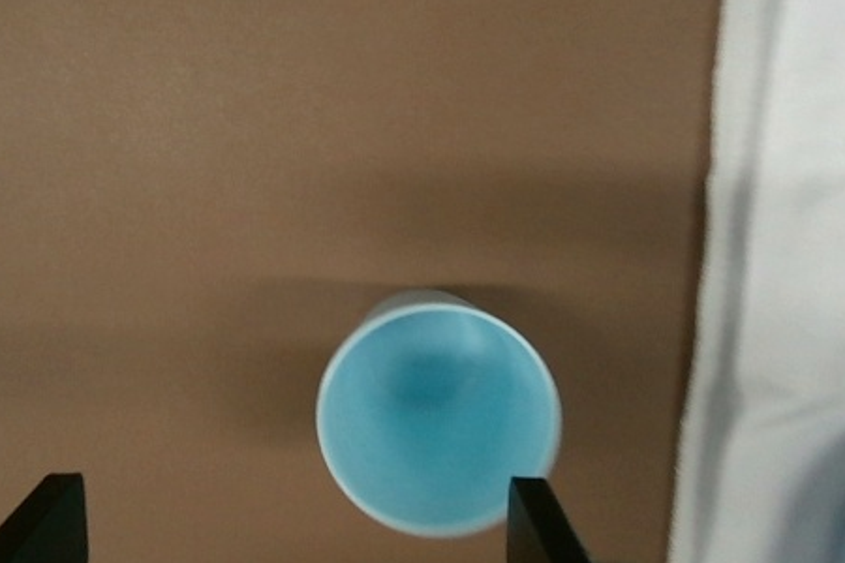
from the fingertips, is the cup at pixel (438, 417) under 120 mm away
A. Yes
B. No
B
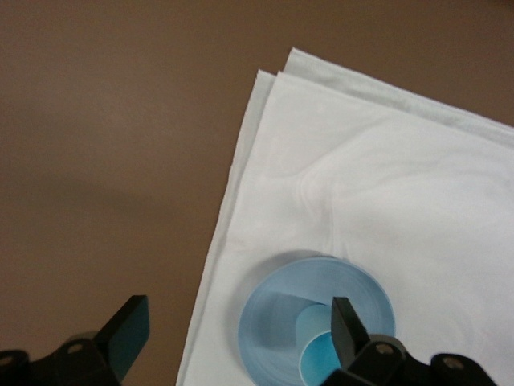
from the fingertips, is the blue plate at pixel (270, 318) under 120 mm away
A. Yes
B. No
B
